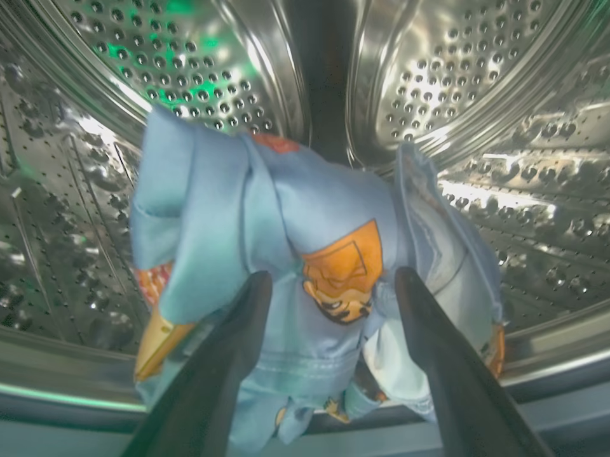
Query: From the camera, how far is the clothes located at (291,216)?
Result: Depth: 10.1 centimeters.
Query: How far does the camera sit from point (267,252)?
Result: That's 10.5 centimeters.
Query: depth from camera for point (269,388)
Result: 11.2 centimeters or so.
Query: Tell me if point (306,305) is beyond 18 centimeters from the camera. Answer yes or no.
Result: no
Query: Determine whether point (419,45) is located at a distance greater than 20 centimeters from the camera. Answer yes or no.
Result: yes
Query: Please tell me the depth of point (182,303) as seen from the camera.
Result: Roughly 10.4 centimeters.
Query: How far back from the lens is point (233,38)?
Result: Approximately 27.4 centimeters.
